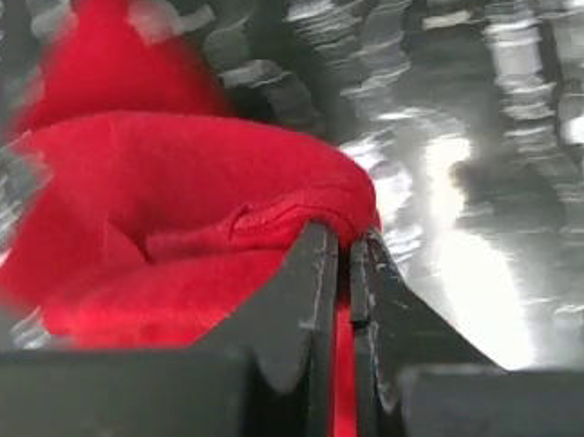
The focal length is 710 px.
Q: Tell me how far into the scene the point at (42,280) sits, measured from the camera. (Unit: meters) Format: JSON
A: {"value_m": 0.362}
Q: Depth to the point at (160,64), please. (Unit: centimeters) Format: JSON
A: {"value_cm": 38.6}
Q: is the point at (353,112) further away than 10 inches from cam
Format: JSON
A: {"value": true}
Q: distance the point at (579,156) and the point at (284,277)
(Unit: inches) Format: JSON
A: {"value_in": 12.3}
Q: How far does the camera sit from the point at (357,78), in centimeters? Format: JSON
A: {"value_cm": 38.8}
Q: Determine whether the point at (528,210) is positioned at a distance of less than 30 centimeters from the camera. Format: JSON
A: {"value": false}
